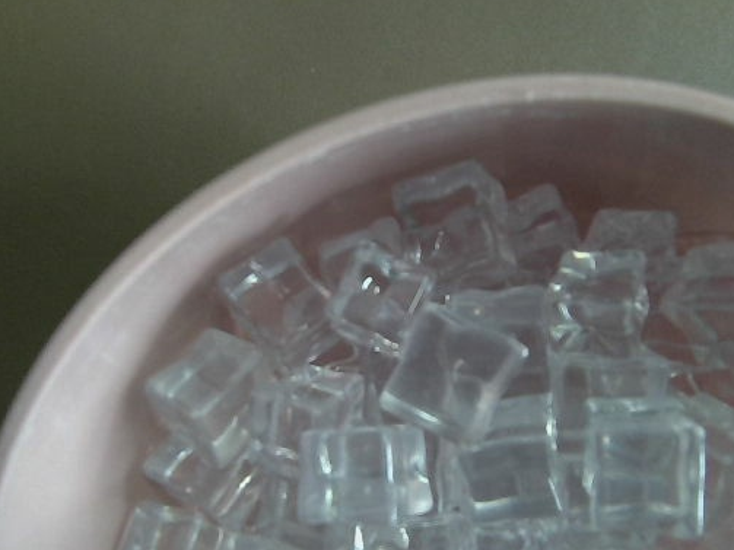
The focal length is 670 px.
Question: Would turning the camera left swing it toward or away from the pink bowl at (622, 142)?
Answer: away from

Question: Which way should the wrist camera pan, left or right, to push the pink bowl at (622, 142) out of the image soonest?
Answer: left

